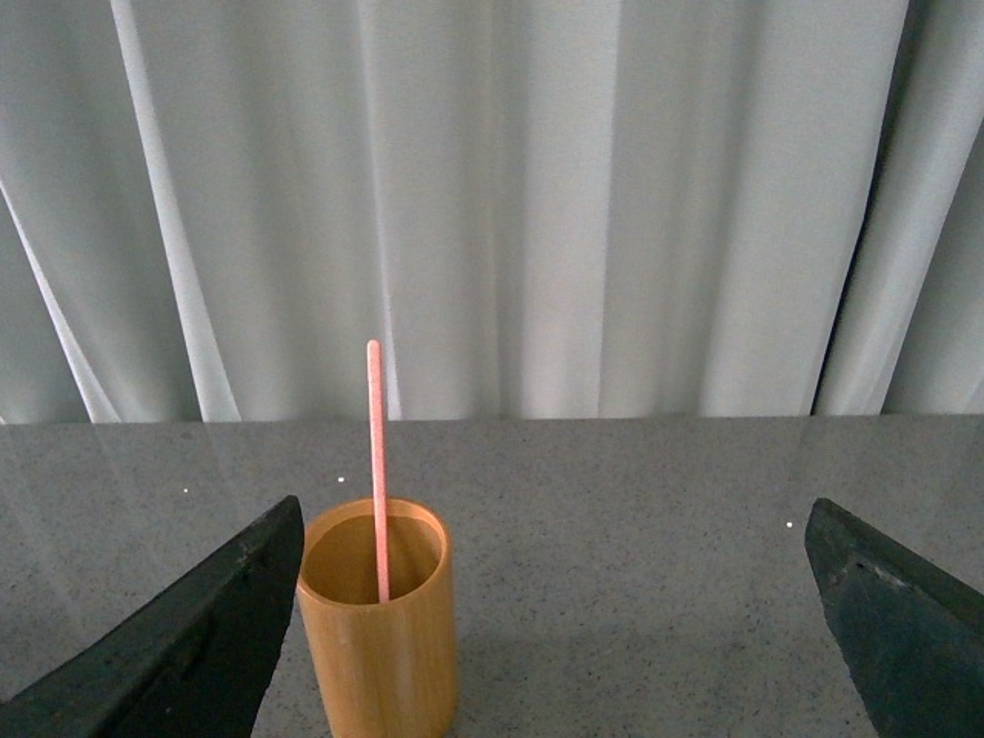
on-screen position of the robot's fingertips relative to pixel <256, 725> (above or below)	above
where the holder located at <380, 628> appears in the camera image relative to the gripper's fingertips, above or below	below
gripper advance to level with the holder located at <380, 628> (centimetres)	11.1
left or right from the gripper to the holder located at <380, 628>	left
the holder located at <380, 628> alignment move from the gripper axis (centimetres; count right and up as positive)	(-6.1, -17.4)
